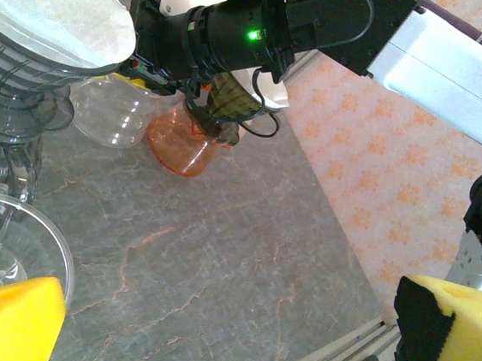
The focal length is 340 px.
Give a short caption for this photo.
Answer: Robot gripper near coffee-making glassware
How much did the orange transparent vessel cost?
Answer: The photo doesn't show its price, so I can't tell.
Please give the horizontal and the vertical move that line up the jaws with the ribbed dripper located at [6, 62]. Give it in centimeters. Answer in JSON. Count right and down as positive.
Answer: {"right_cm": -12, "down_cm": -5}
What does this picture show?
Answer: A tilted view of a grey marbled surface with clear and orange transparent vessels, a lined ribbed dripper, black robotic equipment and yellow-tipped gripper parts, beside a peach patterned surface.
